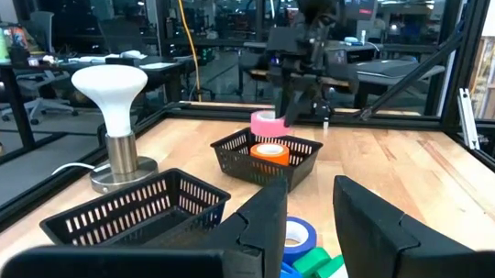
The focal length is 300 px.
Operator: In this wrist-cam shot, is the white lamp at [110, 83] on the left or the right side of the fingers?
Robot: Left.
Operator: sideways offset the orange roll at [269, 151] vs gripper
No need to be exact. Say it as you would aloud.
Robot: Three centimetres to the left.
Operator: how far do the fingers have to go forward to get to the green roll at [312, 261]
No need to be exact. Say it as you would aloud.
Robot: Fourteen centimetres.
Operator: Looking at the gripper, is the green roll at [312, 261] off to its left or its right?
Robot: Right.
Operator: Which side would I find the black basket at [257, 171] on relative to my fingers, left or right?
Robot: Left.
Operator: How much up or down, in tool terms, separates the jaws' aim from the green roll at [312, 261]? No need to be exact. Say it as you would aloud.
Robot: Sixteen centimetres down.
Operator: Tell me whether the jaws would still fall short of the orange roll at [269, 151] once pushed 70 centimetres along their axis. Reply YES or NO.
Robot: NO.
